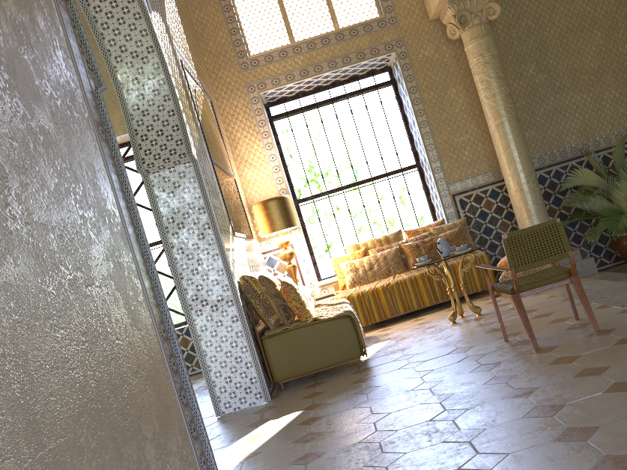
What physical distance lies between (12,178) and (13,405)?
42.3 inches

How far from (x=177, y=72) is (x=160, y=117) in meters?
1.18

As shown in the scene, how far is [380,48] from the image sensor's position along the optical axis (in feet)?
43.4

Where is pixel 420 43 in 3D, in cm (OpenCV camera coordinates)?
(212, -379, 1322)

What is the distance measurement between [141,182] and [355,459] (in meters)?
9.91

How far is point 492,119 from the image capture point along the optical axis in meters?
12.3

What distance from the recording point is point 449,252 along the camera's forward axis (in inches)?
389

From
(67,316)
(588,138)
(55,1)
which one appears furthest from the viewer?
(588,138)

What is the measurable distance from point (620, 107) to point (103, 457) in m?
12.8

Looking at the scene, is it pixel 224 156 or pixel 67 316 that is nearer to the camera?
pixel 67 316

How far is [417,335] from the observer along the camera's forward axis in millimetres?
9666

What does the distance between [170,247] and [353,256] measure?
5.17 meters

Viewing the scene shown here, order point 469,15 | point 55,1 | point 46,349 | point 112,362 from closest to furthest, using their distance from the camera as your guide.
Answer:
point 46,349
point 112,362
point 55,1
point 469,15

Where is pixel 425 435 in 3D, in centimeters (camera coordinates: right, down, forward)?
(85, 152, 494)

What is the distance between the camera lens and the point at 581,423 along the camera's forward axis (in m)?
4.22

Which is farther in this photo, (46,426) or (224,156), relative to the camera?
(224,156)

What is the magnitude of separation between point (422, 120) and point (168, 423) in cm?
1022

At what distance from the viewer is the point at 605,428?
4.01 m

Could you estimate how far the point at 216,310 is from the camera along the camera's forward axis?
814cm

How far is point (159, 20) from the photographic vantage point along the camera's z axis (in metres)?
8.87

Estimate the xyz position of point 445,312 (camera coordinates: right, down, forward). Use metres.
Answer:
(2.24, 1.32, 11.17)

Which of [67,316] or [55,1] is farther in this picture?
[55,1]

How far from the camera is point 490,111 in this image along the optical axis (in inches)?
486
